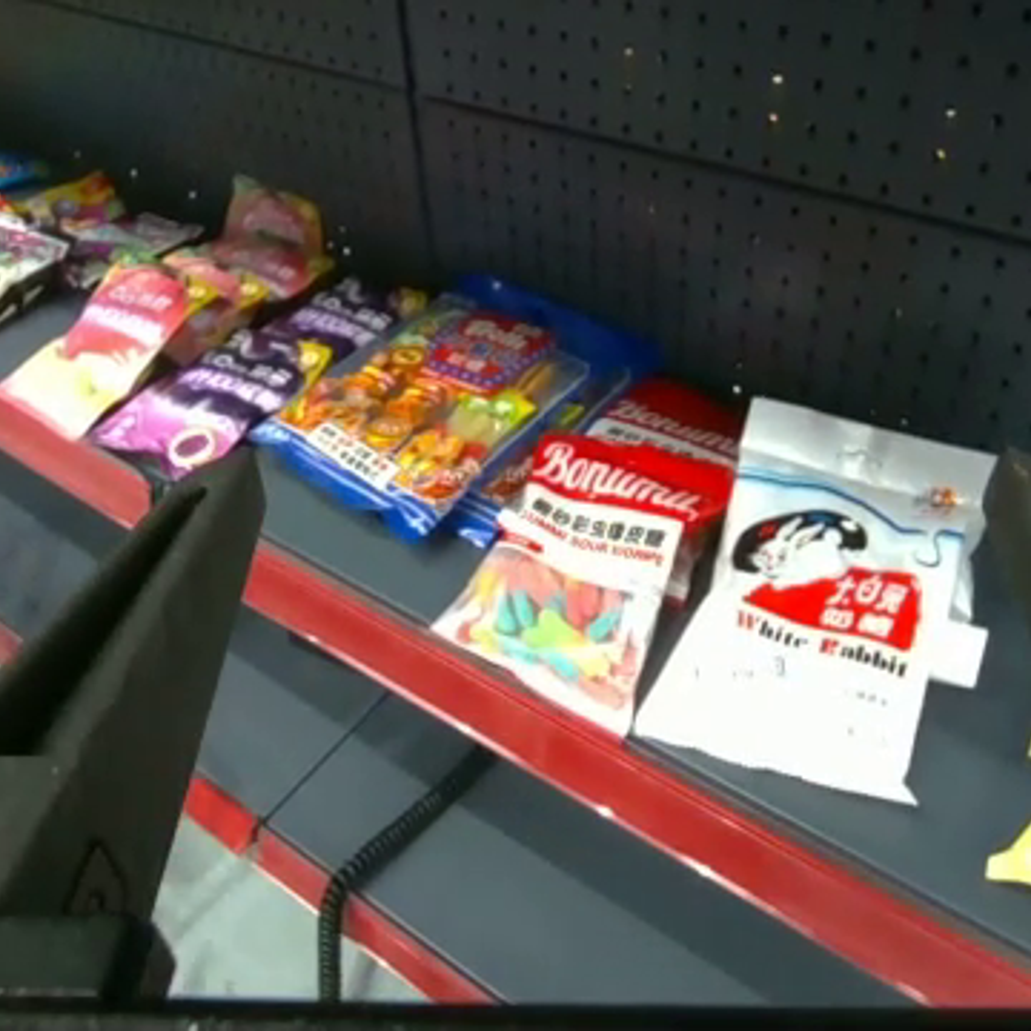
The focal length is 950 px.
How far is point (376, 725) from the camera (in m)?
0.98
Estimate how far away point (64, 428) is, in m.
0.69
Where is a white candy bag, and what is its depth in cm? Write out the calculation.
Position in the image: (826, 628)
Edges: (717, 568), (977, 640)
Size in the image = sqrt((977 - 717)^2 + (640 - 568)^2) = 270 px
True size: about 14.0 cm
Distance from the camera = focal length * true size / size in the image = 950 * 14.0 / 270 = 49.3 cm
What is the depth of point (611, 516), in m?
0.55
